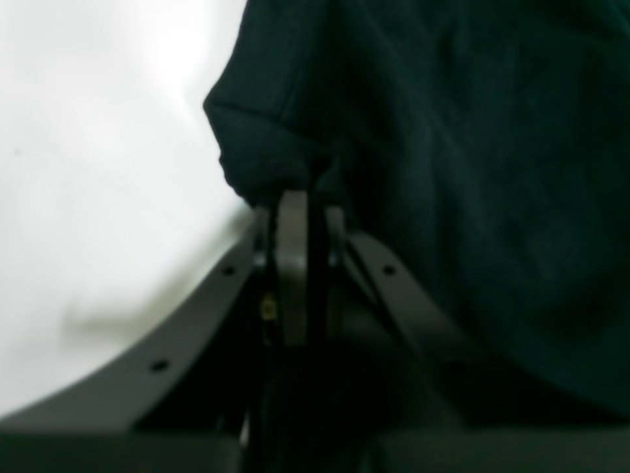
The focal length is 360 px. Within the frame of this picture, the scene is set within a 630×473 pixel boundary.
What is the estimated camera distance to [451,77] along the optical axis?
15.0cm

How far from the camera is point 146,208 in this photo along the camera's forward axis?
14.0cm

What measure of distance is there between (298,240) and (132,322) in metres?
0.077

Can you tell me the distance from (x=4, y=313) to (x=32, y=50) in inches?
4.30

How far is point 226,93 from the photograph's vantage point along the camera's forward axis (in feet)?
0.442

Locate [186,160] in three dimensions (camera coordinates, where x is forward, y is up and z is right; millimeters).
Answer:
(145, 31, -52)

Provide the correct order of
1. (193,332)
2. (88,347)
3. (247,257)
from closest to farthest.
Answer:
(193,332) < (247,257) < (88,347)

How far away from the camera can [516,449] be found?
36 millimetres

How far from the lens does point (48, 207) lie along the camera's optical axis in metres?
0.136

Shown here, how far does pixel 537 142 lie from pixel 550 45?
43 millimetres

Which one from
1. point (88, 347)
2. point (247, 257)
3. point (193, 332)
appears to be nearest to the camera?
point (193, 332)

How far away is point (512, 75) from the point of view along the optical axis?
15.3cm

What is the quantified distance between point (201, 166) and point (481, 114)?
11.7 centimetres

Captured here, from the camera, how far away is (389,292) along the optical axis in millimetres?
75

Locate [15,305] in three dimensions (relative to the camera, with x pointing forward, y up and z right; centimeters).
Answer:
(12.8, -2.5, -10.9)

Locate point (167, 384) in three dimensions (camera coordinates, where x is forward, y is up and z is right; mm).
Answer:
(52, -22, -22)

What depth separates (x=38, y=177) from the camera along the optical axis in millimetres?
138

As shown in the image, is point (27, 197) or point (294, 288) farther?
point (27, 197)

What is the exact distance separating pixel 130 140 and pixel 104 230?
38mm

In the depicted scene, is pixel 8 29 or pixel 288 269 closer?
pixel 288 269

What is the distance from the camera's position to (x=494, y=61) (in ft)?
0.499

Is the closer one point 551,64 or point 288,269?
point 288,269

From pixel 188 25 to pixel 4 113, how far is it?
0.084 meters
